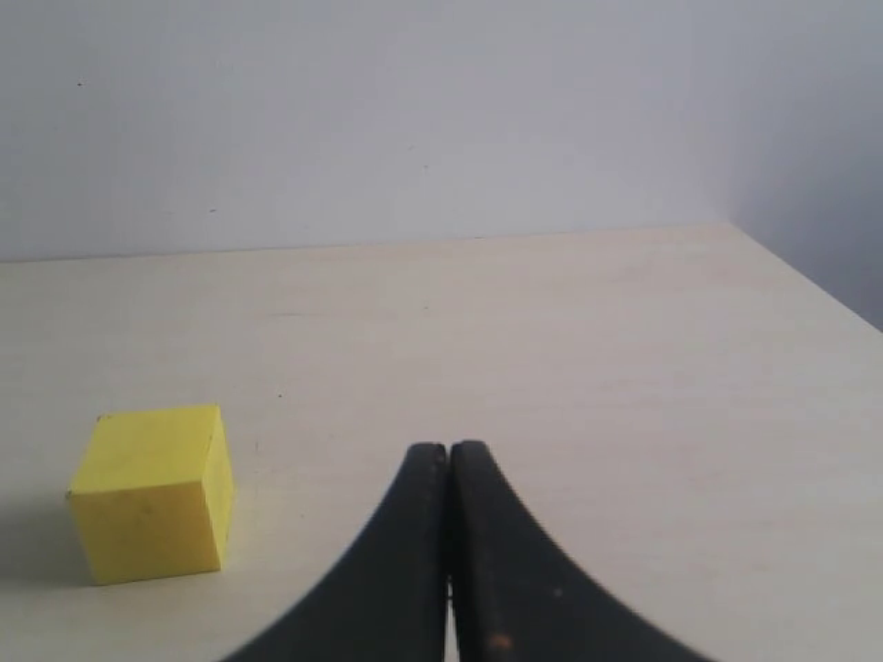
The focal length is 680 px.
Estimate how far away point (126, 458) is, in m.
0.309
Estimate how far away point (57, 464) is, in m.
0.390
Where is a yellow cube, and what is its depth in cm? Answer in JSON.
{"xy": [153, 491], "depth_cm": 29.7}
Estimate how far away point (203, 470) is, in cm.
30.5
